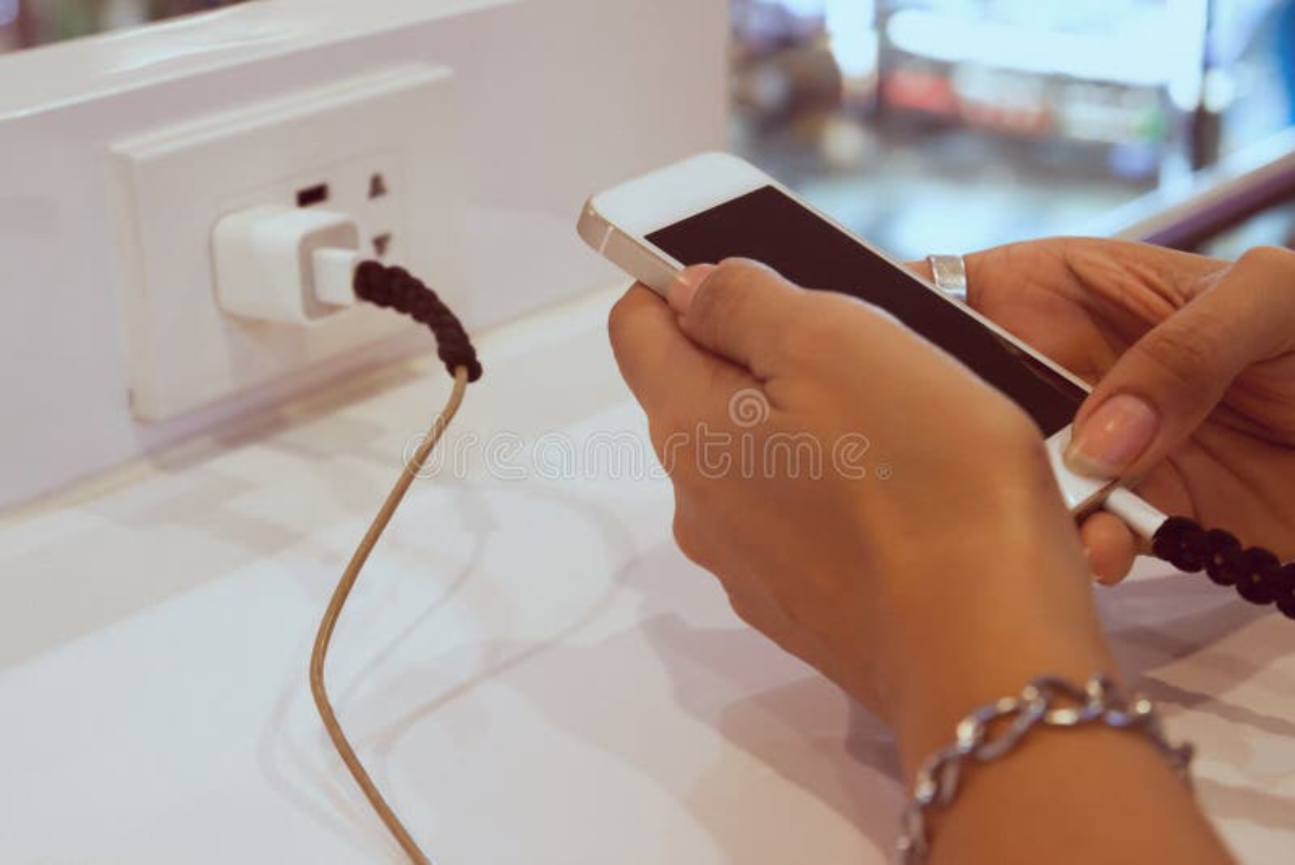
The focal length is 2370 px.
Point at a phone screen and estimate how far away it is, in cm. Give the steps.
Position in the image: (871, 284)
Edge pixels: (709, 209), (1082, 400)
Apparent size = sqrt((1082 - 709)^2 + (400 - 209)^2) = 419 px
Physical size: about 8.6 cm
Distance = focal length * physical size / apparent size = 2370 * 8.6 / 419 = 48.6 cm
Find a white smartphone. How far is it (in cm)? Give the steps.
Position in the image: (821, 261)
Edge pixels: (627, 183), (1108, 485)
Apparent size = sqrt((1108 - 627)^2 + (485 - 183)^2) = 568 px
Physical size: about 11.6 cm
Distance = focal length * physical size / apparent size = 2370 * 11.6 / 568 = 48.4 cm
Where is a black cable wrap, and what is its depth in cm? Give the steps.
Position in the image: (420, 311)
Edge pixels: (363, 263), (481, 368)
Apparent size = sqrt((481 - 363)^2 + (368 - 263)^2) = 158 px
Physical size: about 3.4 cm
Distance = focal length * physical size / apparent size = 2370 * 3.4 / 158 = 51.0 cm
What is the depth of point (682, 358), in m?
0.443
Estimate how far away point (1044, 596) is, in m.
0.384
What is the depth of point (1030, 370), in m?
0.484
